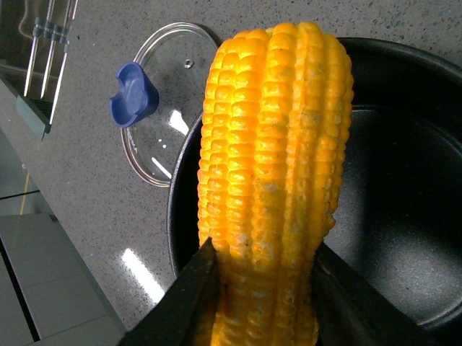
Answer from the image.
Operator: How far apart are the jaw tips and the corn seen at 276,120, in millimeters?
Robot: 43 millimeters.
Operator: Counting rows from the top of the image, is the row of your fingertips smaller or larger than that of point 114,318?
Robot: Smaller.
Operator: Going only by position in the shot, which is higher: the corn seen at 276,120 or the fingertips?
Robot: The corn seen at 276,120.
